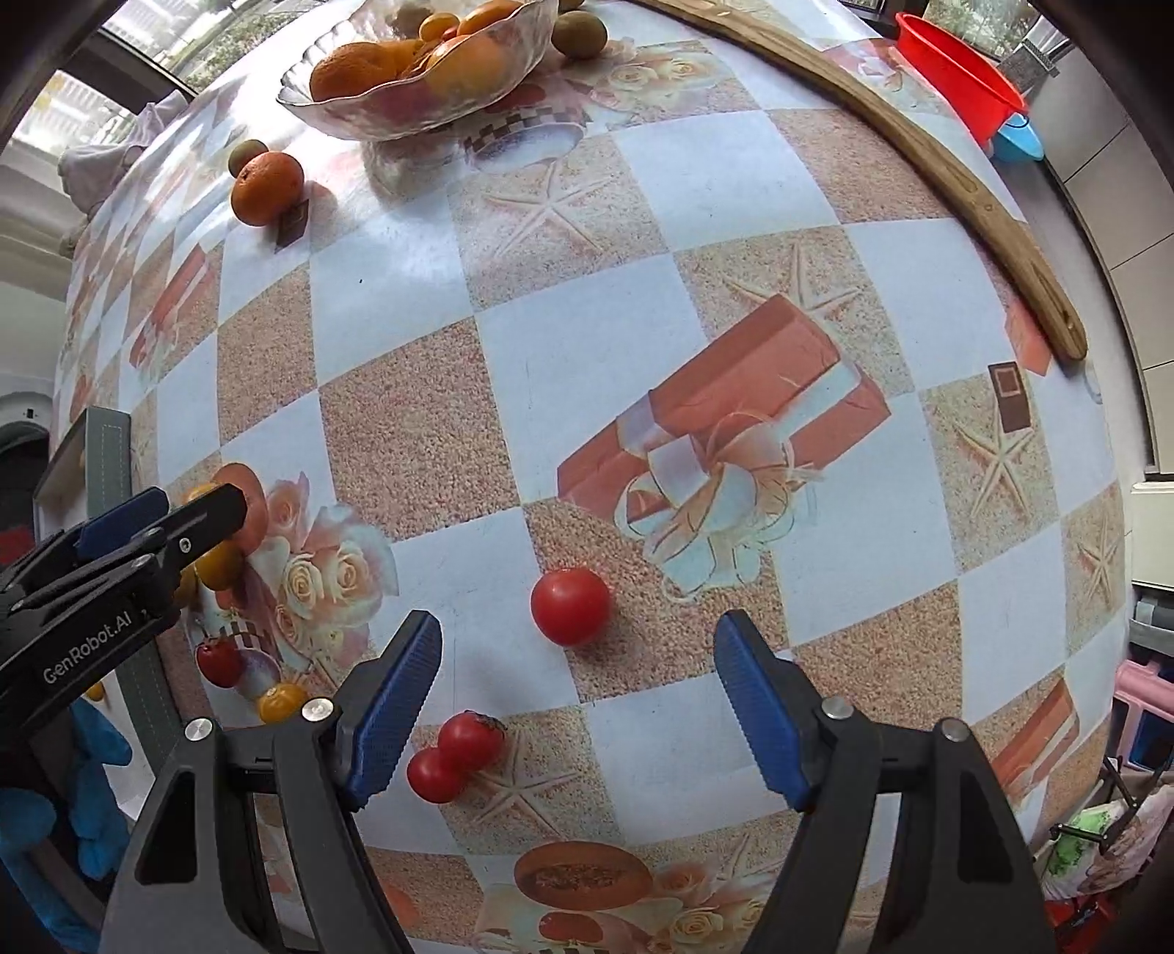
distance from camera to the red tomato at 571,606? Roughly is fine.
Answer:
11 centimeters from the camera.
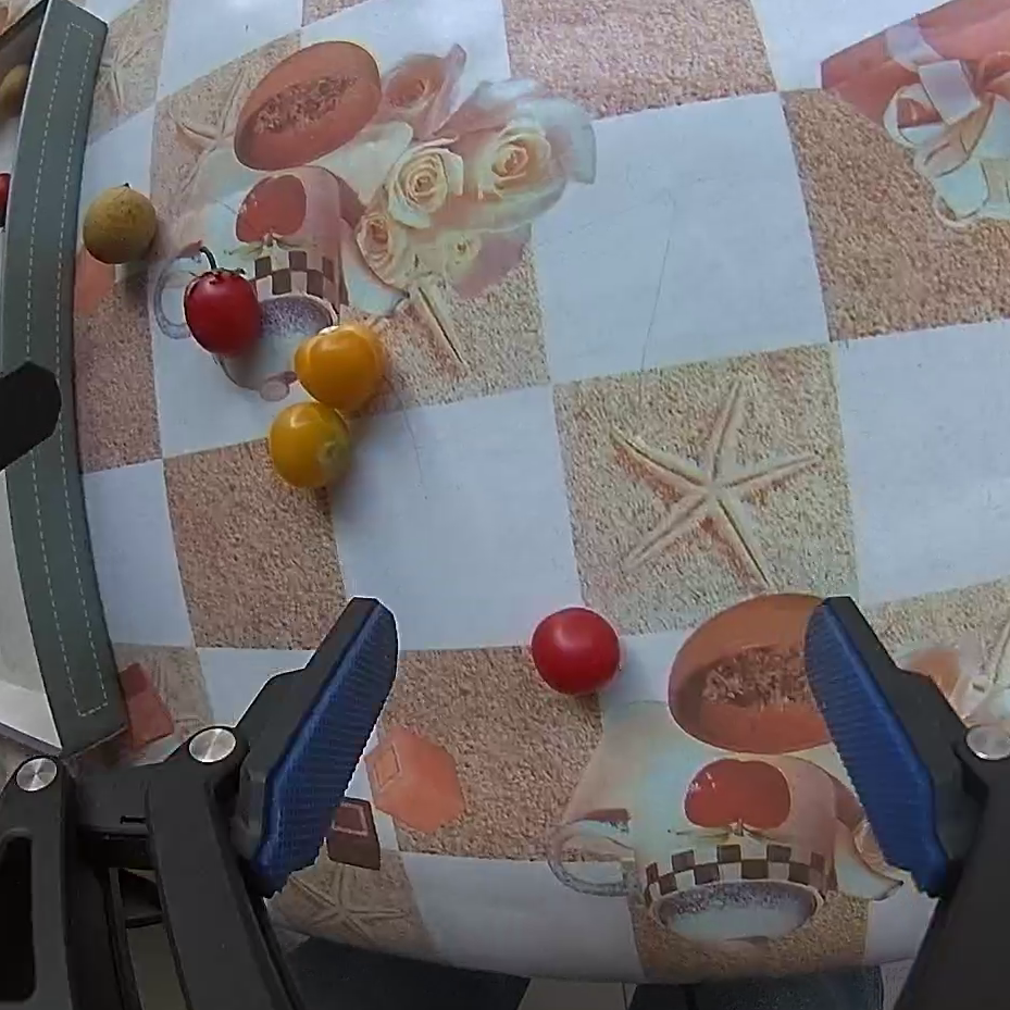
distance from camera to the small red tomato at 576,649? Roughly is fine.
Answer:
14 centimeters from the camera.
